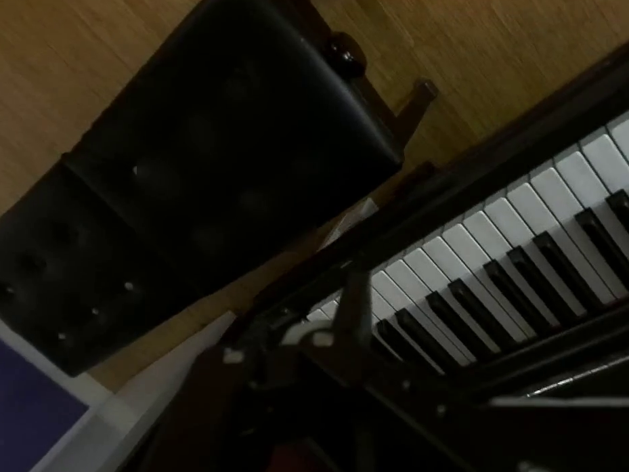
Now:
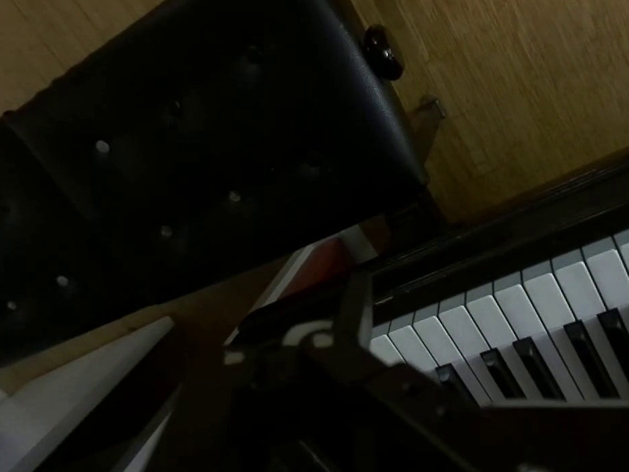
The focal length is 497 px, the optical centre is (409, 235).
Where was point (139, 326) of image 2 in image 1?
[207, 322]
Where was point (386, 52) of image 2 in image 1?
[345, 55]
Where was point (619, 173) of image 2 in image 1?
[515, 132]
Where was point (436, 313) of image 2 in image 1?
[383, 267]
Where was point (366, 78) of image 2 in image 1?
[333, 80]
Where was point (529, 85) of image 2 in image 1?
[512, 53]
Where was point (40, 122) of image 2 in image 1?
[88, 159]
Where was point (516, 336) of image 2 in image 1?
[449, 278]
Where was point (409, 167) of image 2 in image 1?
[384, 150]
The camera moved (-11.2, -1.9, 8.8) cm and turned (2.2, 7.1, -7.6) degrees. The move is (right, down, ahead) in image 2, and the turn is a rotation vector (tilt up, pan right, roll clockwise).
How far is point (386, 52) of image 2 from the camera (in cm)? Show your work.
In image 1: (345, 55)
Lens distortion: small
With the camera's turn undone = (345, 55) rotated by (-2.2, -7.1, 7.6) degrees = (306, 62)
Shift in x = 306 - 386 = -80 px
Pixels from centre = 306 - 409 = -103 px
Depth = (focal length * move right - pixels from centre * move ahead) / shift = (497 * (-11.2) - (-103) * 8.8) / (-80) = (-5566.4 - (-906.4)) / (-80) = -4660 / (-80) = 58.2 cm
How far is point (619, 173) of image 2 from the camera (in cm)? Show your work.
In image 1: (515, 132)
Lens distortion: small
With the camera's turn undone = (515, 132) rotated by (-2.2, -7.1, 7.6) degrees = (463, 164)
Shift in x = 463 - 619 = -156 px
Pixels from centre = 463 - 409 = 54 px
Depth = (focal length * move right - pixels from centre * move ahead) / shift = (497 * (-11.2) - 54 * 8.8) / (-156) = (-5566.4 - 475.2) / (-156) = -6041.6 / (-156) = 38.7 cm
